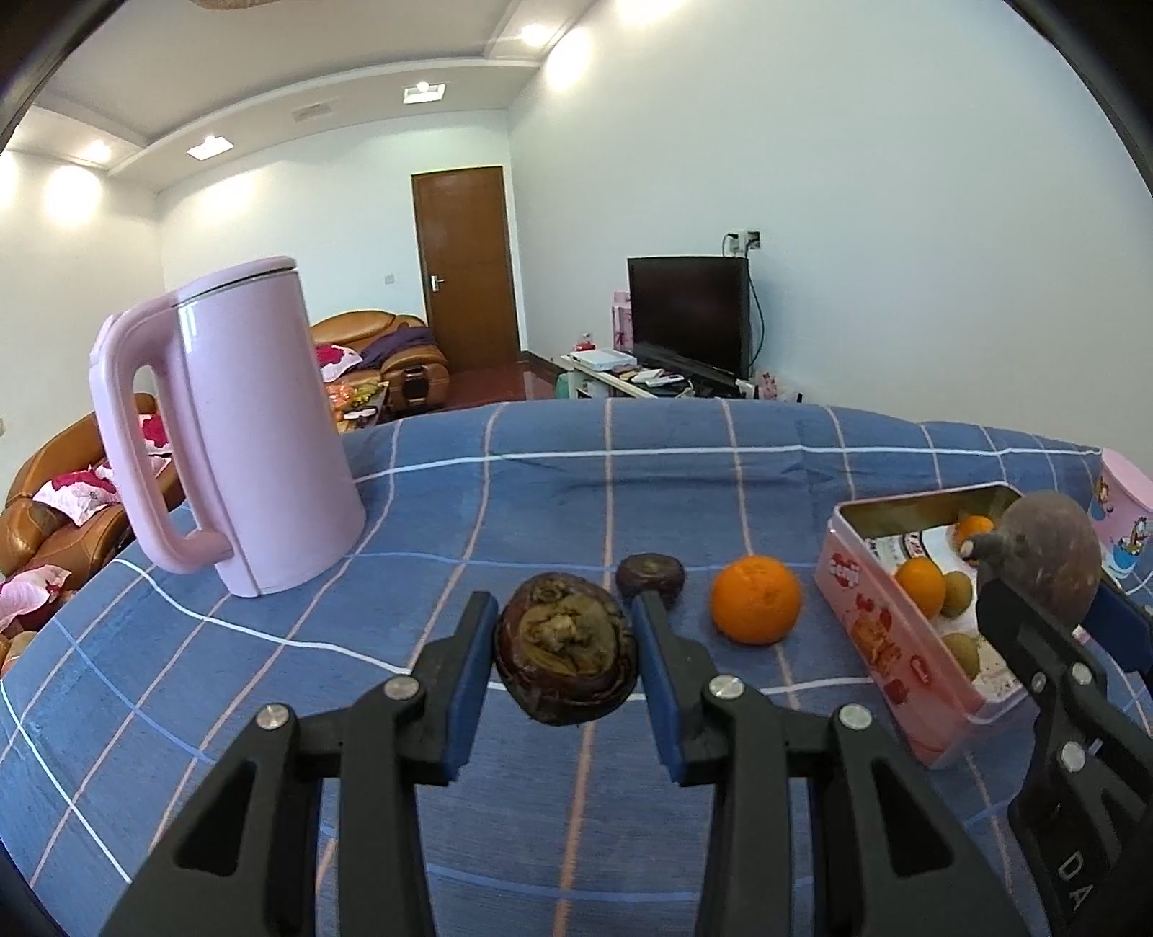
In reality, the dark fruit located at (566,646) is 0.035m wide.
Given the blue checked cloth located at (562,831) and the tall pink jug located at (270,489), the farther one from the lens is the tall pink jug.
The camera is separated from the dark fruit located at (566,646) by 0.100m.
